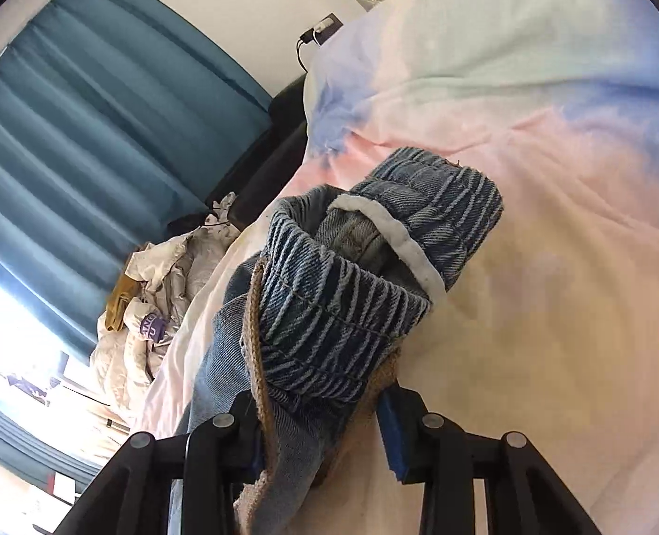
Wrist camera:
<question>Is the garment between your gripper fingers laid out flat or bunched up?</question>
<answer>It is bunched up.</answer>
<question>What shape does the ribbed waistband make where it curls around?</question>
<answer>A curved, folded loop</answer>
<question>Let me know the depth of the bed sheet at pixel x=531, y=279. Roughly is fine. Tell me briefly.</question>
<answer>Looks like 16 centimetres.</answer>
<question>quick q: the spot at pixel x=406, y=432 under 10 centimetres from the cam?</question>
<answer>Yes.</answer>
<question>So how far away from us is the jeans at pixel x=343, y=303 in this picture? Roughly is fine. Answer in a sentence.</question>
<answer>Its depth is about 8 centimetres.</answer>
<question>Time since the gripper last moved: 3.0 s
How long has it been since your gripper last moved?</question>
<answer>It has been 3.0 s since the gripper last moved.</answer>
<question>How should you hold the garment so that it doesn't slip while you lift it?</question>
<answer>Grip the thick fabric firmly</answer>
